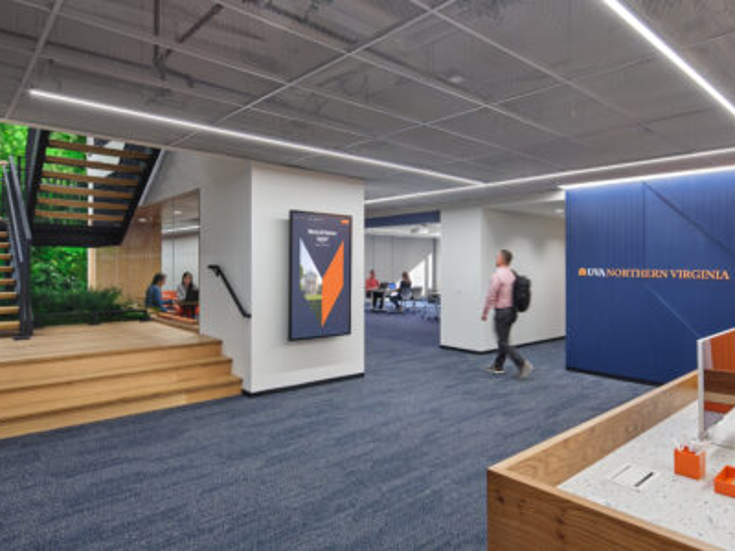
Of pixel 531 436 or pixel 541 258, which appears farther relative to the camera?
pixel 541 258

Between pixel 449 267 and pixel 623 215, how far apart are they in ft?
10.6

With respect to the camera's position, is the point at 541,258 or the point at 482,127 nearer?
the point at 482,127

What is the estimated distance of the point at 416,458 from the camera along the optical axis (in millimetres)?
3788

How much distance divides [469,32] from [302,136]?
2359 mm

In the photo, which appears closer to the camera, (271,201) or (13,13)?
(13,13)

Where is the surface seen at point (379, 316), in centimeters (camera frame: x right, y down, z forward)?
(38, 113, 1367)

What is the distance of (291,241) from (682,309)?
470 cm

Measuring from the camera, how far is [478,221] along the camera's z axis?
8108 mm

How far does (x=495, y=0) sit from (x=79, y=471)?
4.06 meters

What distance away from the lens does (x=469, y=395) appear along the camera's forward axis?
548 centimetres

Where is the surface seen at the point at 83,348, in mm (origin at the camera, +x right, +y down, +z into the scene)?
(-3045, 787, 5779)

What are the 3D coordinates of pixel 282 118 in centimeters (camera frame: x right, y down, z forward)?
(-65, -124, 399)

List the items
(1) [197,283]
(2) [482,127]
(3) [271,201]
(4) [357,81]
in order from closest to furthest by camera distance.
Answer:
(4) [357,81]
(2) [482,127]
(3) [271,201]
(1) [197,283]

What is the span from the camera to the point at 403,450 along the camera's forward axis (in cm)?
394

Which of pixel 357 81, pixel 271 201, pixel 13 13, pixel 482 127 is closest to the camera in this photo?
pixel 13 13

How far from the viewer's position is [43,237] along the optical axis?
8346mm

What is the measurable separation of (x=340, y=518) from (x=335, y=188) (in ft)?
13.9

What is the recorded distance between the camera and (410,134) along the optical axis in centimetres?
430

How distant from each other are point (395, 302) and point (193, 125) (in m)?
10.7

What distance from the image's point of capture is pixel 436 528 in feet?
9.18

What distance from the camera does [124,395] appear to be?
17.1ft

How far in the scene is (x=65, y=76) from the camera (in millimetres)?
3299
